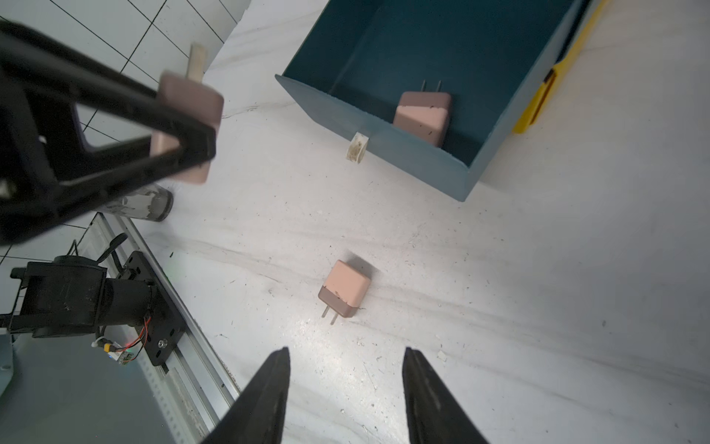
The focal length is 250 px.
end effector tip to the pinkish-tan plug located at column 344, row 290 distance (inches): 6.7
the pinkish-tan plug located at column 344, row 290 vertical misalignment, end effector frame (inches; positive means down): 3.6
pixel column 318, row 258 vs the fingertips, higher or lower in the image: higher
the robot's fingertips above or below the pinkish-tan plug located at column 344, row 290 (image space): below
